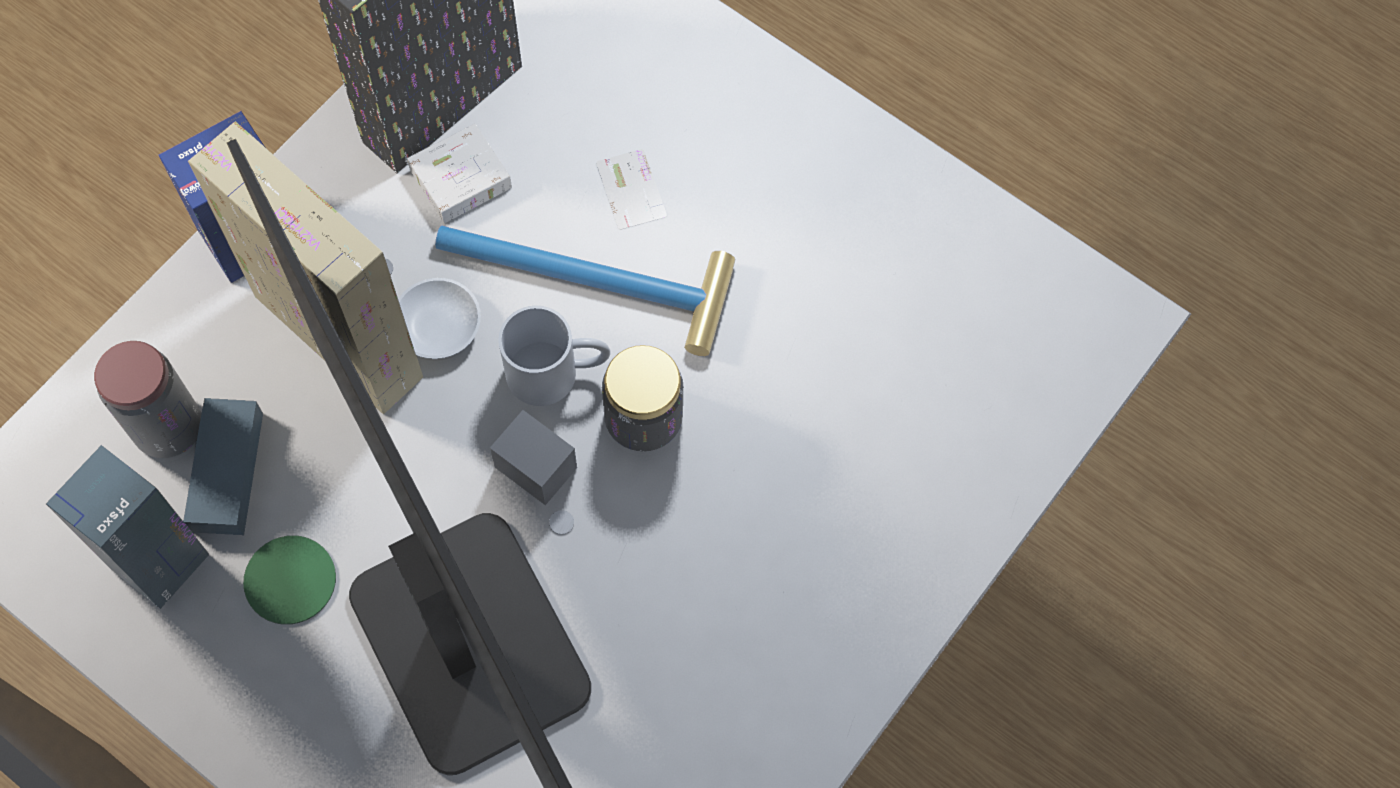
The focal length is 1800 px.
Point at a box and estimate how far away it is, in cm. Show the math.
Location: (459, 173)
Endpoints: (424, 191), (495, 154)
Span in the image = sqrt((495 - 424)^2 + (191 - 154)^2) = 80 px
Actual span ≈ 8.6 cm
Distance from the camera = focal length * actual span / span in the image = 1800 * 8.6 / 80 = 193.5 cm
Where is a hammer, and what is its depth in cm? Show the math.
Location: (609, 278)
Endpoints: (440, 227), (722, 306)
Span in the image = sqrt((722 - 440)^2 + (306 - 227)^2) = 293 px
Actual span ≈ 30.5 cm
Distance from the camera = focal length * actual span / span in the image = 1800 * 30.5 / 293 = 187.4 cm
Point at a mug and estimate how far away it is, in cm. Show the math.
Location: (542, 349)
Endpoints: (512, 313), (572, 384)
Span in the image = sqrt((572 - 512)^2 + (384 - 313)^2) = 93 px
Actual span ≈ 9.2 cm
Distance from the camera = focal length * actual span / span in the image = 1800 * 9.2 / 93 = 178.1 cm
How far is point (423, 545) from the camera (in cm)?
150.1
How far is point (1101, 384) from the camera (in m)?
1.846
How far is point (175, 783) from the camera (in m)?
2.533
